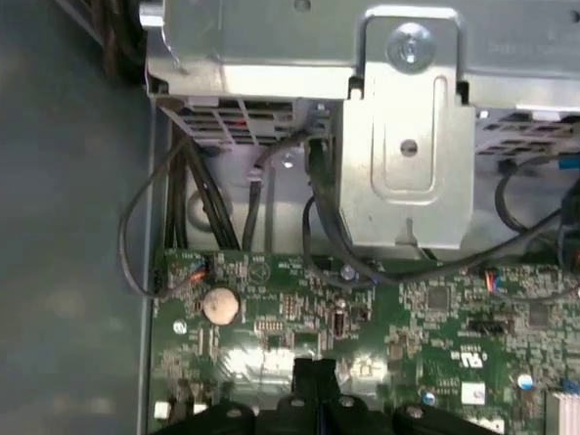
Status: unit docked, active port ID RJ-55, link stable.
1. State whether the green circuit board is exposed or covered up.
The circuit board is exposed, with its components in view.
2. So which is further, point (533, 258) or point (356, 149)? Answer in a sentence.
Between point (356, 149) and point (533, 258), the one that lies farther from the camera is point (533, 258).
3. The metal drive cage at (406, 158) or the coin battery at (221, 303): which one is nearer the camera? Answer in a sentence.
Of the metal drive cage at (406, 158) and the coin battery at (221, 303), the lower depth value goes to the metal drive cage.
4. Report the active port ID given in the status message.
The active port ID is RJ-55.
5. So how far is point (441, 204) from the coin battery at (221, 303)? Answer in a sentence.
As the crow flies, point (441, 204) to the coin battery at (221, 303) is 12.9 cm.
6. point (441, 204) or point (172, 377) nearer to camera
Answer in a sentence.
Depth-wise, of point (441, 204) and point (172, 377), the nearer is point (441, 204).
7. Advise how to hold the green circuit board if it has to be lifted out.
By its edges, without touching components.
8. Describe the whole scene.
The camera looks down into an opened electronic device with a green circuit board and a silver metal frame above it. Dark cables run between the frame and the board. A black gripper reaches in from the bottom edge, and a plain grey surface is on the left.
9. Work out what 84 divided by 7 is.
84 divided by 7 is 12.
